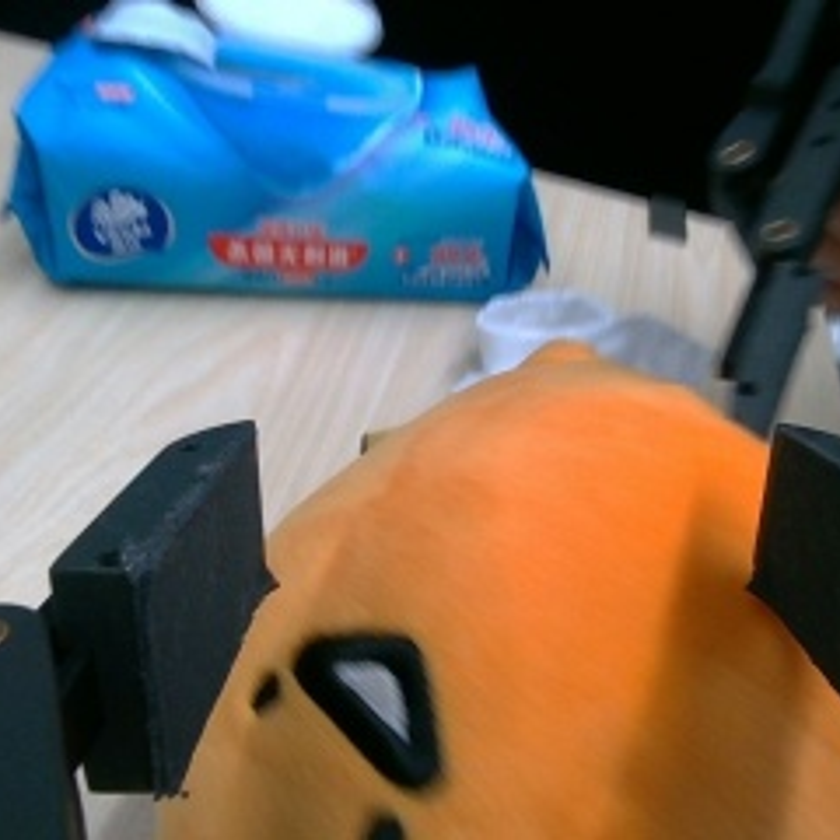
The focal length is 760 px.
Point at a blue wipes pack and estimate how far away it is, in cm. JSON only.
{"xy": [239, 166], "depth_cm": 27.6}
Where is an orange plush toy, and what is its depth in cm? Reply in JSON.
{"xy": [519, 673], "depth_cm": 10.4}
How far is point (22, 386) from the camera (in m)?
0.253
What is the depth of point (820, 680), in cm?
8.9
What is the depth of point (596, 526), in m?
0.114
